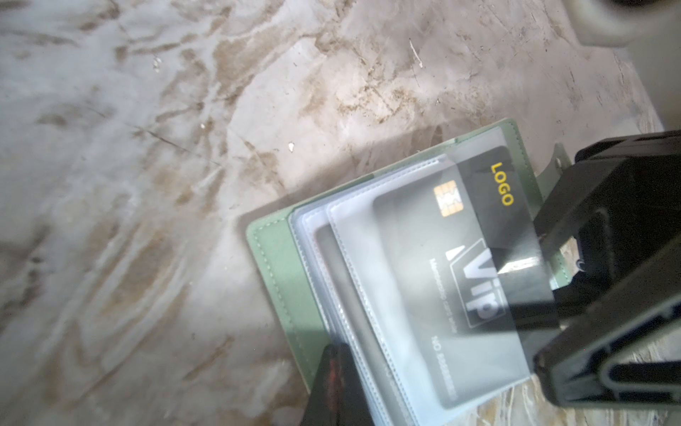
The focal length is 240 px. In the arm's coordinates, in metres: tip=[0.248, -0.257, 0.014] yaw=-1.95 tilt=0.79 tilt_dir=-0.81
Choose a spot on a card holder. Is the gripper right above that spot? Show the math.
Card holder: pixel (280, 280)
Going straight down, the gripper lands at: (327, 358)
Gap right in the picture ~ -0.021 m
Gap up in the picture ~ 0.029 m
Picture right, in the arm's axes = (cos(yaw), sin(yaw)) = (cos(-1.95), sin(-1.95)) = (-0.370, -0.929)
Picture up, in the arm's axes = (-sin(yaw), cos(yaw)) = (0.929, -0.370)
Move = gap right * picture right + gap up * picture up = -0.021 * (-0.370, -0.929) + 0.029 * (0.929, -0.370) = (0.035, 0.009) m
Target = tip + move = (0.248, -0.257) + (0.035, 0.009) = (0.283, -0.248) m
Length of the move = sqrt(0.035**2 + 0.009**2) = 0.036 m
Lined up (within 0.02 m)? 0.036 >= 0.02, so no
